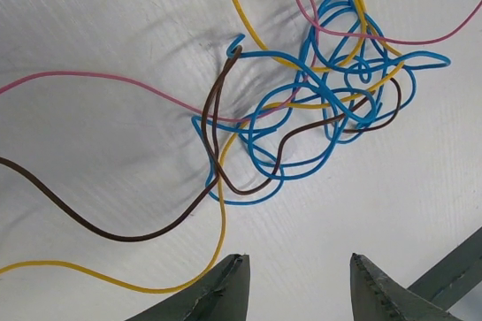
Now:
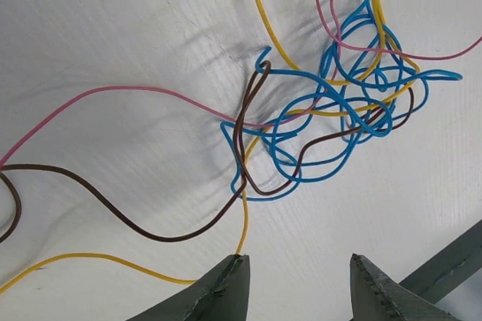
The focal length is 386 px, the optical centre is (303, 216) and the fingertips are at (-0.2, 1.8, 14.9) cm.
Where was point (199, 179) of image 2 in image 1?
[172, 180]
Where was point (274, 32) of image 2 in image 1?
[247, 16]
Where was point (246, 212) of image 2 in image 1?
[223, 217]
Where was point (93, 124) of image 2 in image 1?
[46, 114]
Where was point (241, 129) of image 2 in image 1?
[213, 122]
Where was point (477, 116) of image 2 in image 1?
[468, 117]
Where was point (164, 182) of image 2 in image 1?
[133, 183]
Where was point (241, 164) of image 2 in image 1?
[214, 162]
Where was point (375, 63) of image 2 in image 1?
[356, 49]
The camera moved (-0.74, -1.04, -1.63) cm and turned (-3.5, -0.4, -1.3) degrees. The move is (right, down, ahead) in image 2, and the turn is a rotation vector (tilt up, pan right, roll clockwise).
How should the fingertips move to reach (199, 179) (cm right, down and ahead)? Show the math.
Same point in image 1: (172, 180)
Lens distortion: small
Corrected for the turn = (172, 180) rotated by (3.5, 0.4, 1.3) degrees = (175, 153)
Parallax in y = 153 - 179 = -26 px
Pixels from centre = 153 - 216 = -63 px
Depth = (focal length · move down - pixels from centre · move ahead) / parallax = (386 · (-1.04) - (-63) · (-1.63)) / (-26) = (-401.44 - 102.69) / (-26) = -504.13 / (-26) = 19.4 cm
Right of the camera = (x - centre x) · depth / focal length = (199 - 303) · 19.4 / 386 = -5.2 cm
Down from the camera = (y - centre y) · depth / focal length = (179 - 216) · 19.4 / 386 = -1.9 cm
Offset = (right, down, depth) - fingertips = (-5.2, -1.9, 19.4) - (-0.2, 1.8, 14.9) = (-5.0, -3.7, 4.5) cm
Would the fingertips close on that exact spot? no
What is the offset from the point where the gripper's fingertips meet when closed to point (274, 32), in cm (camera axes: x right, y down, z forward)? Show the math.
Same point in image 1: (247, 16)
Lens distortion: small
Corrected for the turn = (247, 16) rotated by (3.5, 0.4, 1.3) degrees = (253, -16)
Parallax in y = -16 - 32 = -48 px
Pixels from centre = -16 - 216 = -232 px
Depth = (focal length · move down - pixels from centre · move ahead) / parallax = (386 · (-1.04) - (-232) · (-1.63)) / (-48) = (-401.44 - 378.16) / (-48) = -779.6 / (-48) = 16.2 cm
Right of the camera = (x - centre x) · depth / focal length = (274 - 303) · 16.2 / 386 = -1.2 cm
Down from the camera = (y - centre y) · depth / focal length = (32 - 216) · 16.2 / 386 = -7.7 cm
Offset = (right, down, depth) - fingertips = (-1.2, -7.7, 16.2) - (-0.2, 1.8, 14.9) = (-1.0, -9.5, 1.3) cm
Would the fingertips close on that exact spot? no
